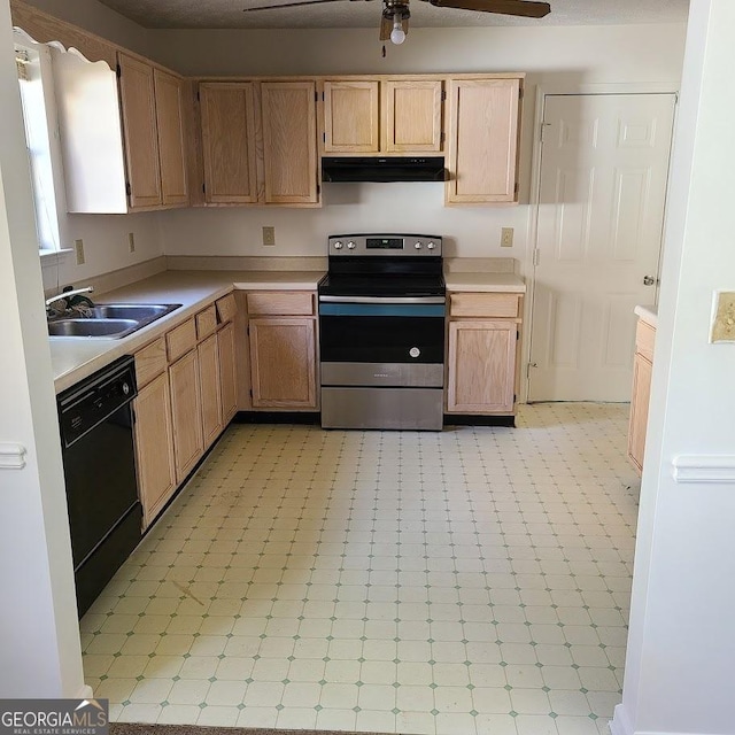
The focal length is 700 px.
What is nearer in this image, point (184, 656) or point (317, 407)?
point (184, 656)

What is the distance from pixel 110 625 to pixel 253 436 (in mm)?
1875

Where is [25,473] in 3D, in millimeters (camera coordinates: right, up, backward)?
(-833, -259, -1708)

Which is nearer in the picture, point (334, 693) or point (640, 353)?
point (334, 693)

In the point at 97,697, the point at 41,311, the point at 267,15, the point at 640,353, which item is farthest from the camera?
the point at 267,15

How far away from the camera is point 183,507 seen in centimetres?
326

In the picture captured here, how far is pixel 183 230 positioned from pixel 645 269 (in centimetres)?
304

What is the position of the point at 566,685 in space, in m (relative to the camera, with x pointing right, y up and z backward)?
(0.60, -0.95, -2.09)

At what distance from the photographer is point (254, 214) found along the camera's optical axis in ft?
15.1

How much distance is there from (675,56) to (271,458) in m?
3.37

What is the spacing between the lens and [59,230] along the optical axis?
10.8 feet

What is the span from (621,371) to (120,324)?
3225 millimetres

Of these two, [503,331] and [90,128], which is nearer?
[90,128]

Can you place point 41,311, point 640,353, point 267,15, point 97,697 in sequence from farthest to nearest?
point 267,15
point 640,353
point 97,697
point 41,311

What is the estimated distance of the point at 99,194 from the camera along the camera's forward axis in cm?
331

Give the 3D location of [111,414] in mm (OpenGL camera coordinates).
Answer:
(-890, -162, -2439)

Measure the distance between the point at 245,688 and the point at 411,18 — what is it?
357cm

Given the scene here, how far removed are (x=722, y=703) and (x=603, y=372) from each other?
313 cm

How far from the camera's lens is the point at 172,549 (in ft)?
9.44

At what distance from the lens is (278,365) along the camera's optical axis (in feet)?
14.0

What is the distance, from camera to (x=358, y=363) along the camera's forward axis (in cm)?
415

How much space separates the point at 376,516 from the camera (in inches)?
124

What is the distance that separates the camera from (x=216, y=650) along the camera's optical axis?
88.3 inches
